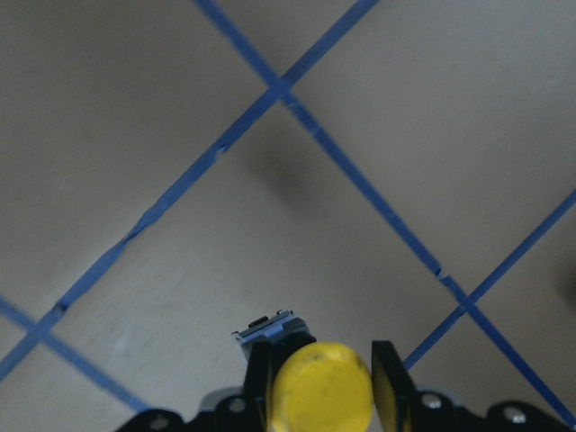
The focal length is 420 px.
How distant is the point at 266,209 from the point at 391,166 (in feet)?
0.33

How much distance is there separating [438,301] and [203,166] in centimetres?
22.3

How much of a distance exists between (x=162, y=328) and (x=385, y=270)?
0.18m

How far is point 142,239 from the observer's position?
0.969ft

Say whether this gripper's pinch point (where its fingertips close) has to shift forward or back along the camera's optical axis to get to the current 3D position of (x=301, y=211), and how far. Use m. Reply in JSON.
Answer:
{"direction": "forward", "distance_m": 0.154}

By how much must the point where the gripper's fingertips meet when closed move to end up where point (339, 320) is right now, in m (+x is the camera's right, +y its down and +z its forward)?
(0.027, 0.027, 0.179)

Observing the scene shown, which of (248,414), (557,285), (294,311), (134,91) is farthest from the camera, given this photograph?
(557,285)

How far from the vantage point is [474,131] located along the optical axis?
32.7 centimetres

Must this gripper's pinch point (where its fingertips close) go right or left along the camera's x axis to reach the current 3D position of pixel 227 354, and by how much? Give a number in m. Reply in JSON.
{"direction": "left", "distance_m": 0.062}

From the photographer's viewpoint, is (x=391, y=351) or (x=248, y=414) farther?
(x=391, y=351)

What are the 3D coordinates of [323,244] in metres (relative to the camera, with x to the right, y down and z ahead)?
(0.023, 0.024, 0.322)

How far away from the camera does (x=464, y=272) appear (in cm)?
35.2

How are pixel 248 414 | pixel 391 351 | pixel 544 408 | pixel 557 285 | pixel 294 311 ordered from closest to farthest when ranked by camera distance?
1. pixel 248 414
2. pixel 391 351
3. pixel 294 311
4. pixel 557 285
5. pixel 544 408

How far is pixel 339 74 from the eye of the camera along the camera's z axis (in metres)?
0.30

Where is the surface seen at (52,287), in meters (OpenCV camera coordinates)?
(-0.168, 0.052, 0.290)

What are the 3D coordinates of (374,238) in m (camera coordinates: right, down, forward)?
(0.065, 0.020, 0.330)

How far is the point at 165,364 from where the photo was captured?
12.49 inches

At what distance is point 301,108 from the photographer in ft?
0.98

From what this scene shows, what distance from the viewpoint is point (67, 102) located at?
0.27 meters

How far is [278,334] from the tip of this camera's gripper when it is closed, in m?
0.03

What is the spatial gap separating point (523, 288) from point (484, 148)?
0.436ft

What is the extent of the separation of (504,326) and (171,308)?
28.8cm

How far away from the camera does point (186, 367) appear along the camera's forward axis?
32.1 centimetres

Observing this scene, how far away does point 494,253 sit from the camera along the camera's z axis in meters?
0.35

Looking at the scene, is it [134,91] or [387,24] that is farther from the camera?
[387,24]

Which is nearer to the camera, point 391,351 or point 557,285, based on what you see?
point 391,351

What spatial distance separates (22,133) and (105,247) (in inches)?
3.57
